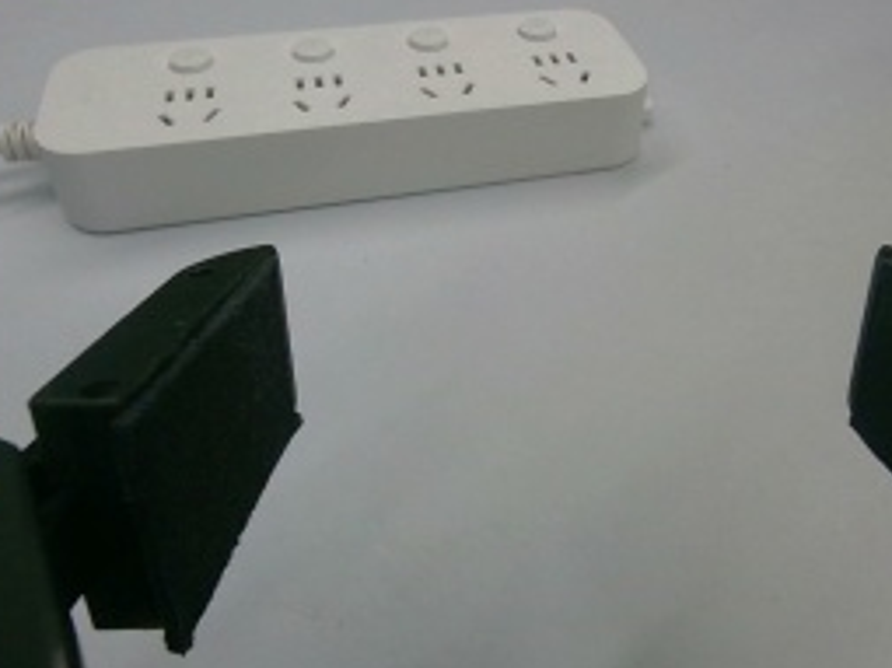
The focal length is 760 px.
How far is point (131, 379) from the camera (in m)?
0.073
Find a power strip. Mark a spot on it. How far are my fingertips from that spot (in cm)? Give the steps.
Where the fingertips would meet: at (555, 292), depth: about 10.8 cm
Power strip: at (208, 127), depth: about 23.9 cm
Ahead = object depth - fingertip depth = 23.9 - 10.8 = 13.1 cm
Right of the fingertips: about -10.4 cm
Down from the fingertips: about -5.8 cm
Distance = sqrt(ahead^2 + right^2 + down^2) = sqrt(13.1^2 + (-10.4)^2 + (-5.8)^2) = 17.7 cm
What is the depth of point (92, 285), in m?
0.234
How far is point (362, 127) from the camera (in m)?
0.246
